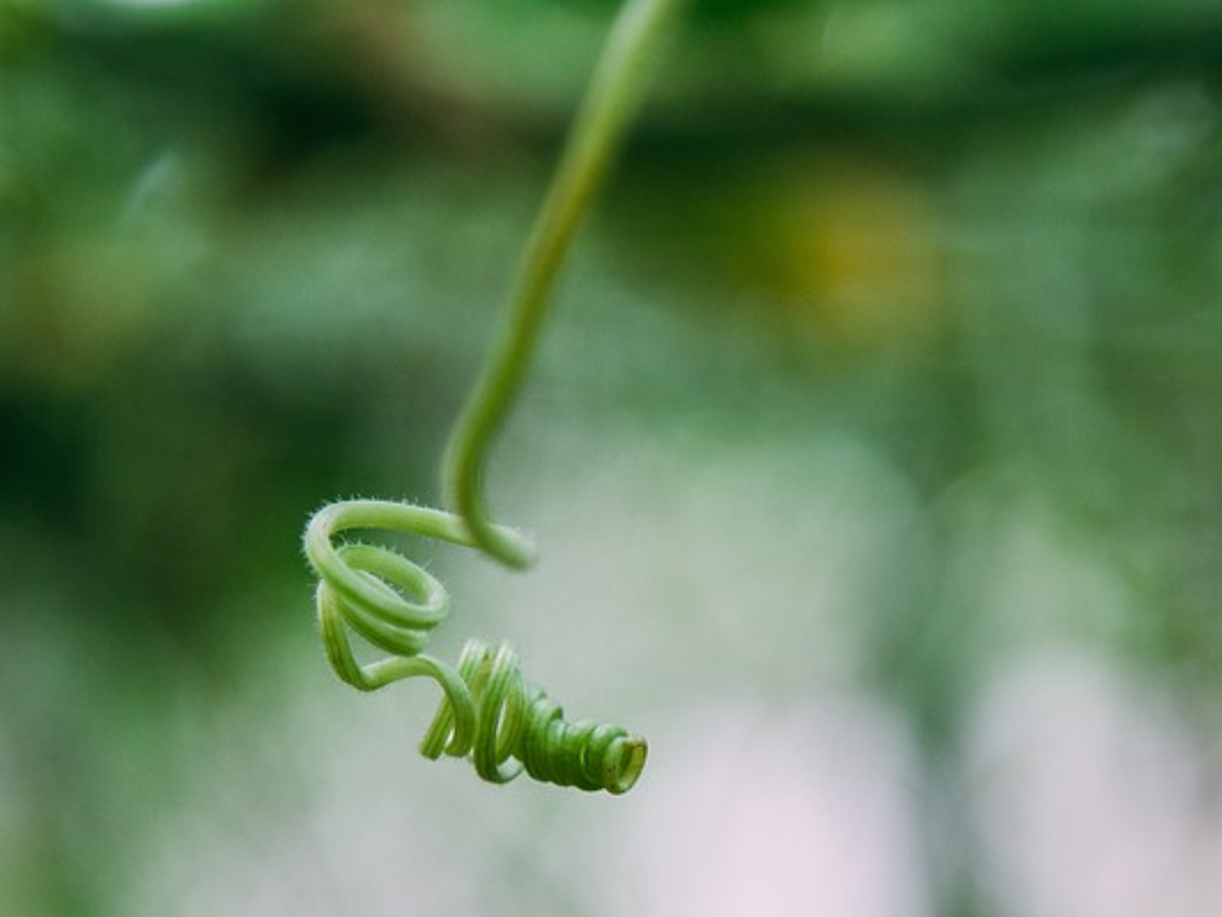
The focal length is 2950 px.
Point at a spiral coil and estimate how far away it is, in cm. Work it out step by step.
Position in the image: (476, 676)
Edges: (308, 522), (619, 794)
Span in pixels = √((619 − 308)² + (794 − 522)²) = 413 px
True span ≈ 3.0 cm
Distance from the camera = focal length × true span ÷ span in pixels = 2950 × 3.0 ÷ 413 = 21.4 cm
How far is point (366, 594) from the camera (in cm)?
21.5
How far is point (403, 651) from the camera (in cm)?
21.6
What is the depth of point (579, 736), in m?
0.211
